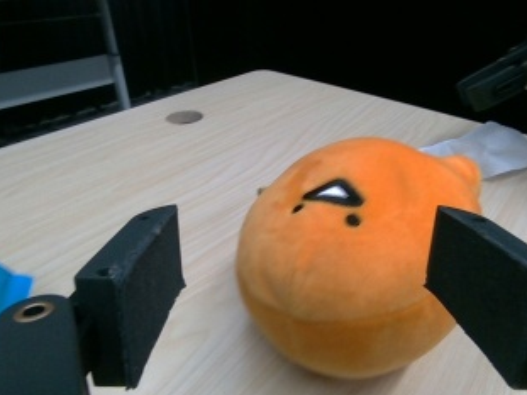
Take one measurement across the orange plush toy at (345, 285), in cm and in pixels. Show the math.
Real span ≈ 12.0 cm
Opposite edges: (325, 374), (379, 138)
Span in the image = √((379 - 325)² + (374 - 138)²) = 242 px
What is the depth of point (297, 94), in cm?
57.5
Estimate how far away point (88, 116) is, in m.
2.045
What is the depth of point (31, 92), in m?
1.733
